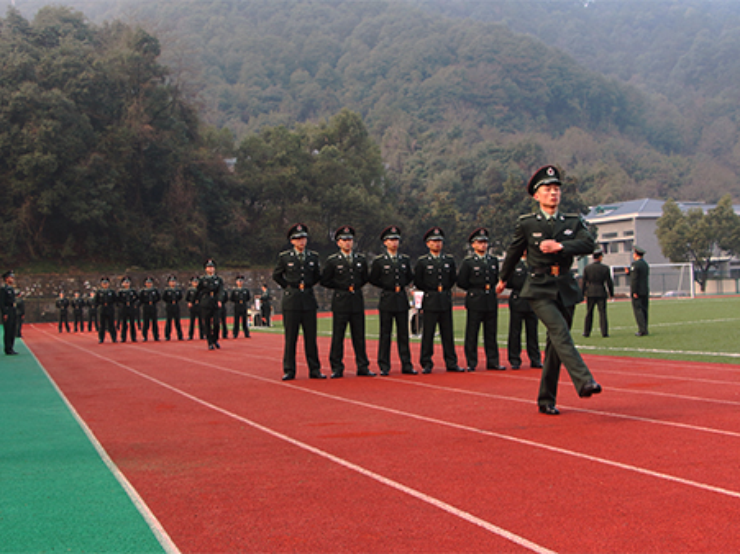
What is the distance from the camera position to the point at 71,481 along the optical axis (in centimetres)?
488

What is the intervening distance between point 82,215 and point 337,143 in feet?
78.4

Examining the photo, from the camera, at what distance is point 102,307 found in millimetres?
22131

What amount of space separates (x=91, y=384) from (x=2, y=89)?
4181cm

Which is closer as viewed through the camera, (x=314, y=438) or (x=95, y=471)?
(x=95, y=471)

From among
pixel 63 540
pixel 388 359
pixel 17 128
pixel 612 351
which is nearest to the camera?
pixel 63 540

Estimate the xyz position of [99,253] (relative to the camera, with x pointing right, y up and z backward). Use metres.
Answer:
(-17.83, 1.57, -51.09)

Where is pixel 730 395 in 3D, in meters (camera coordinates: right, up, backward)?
(3.63, -1.20, -7.85)

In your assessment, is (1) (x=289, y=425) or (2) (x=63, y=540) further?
(1) (x=289, y=425)

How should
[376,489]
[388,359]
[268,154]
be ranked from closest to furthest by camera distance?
[376,489]
[388,359]
[268,154]

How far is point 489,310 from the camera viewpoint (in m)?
11.2

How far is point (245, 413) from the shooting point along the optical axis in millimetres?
7568

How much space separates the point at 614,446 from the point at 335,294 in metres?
5.90

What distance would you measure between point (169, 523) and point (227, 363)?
9953 millimetres

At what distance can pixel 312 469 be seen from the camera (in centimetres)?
510

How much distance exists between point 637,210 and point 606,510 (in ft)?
239

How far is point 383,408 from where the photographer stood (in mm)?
7649

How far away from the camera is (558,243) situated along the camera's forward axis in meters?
6.46

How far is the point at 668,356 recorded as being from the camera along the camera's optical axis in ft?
40.2

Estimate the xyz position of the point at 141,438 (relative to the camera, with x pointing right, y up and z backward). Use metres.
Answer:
(-1.87, -1.32, -6.36)

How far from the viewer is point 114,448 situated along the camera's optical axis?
5962 millimetres

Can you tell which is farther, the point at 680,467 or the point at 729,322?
the point at 729,322

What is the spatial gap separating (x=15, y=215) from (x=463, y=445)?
4805cm
